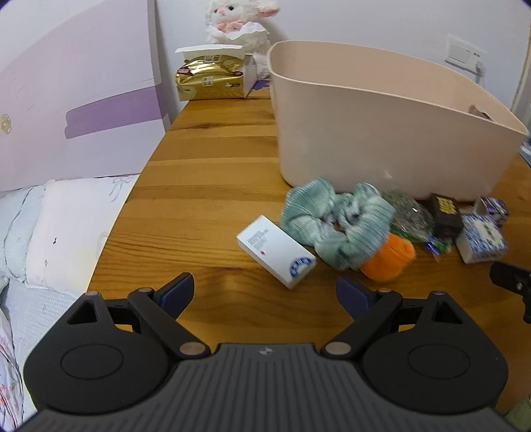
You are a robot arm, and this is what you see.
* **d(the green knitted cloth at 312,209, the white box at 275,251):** 1.8 in
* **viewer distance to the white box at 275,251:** 7.4 in
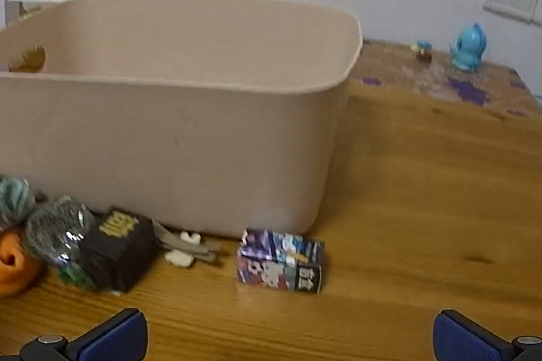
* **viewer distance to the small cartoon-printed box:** 10.2 in
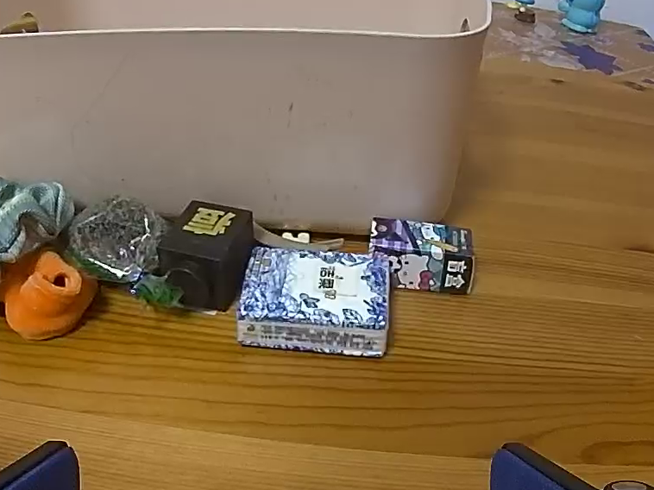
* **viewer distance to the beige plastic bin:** 10.4 in
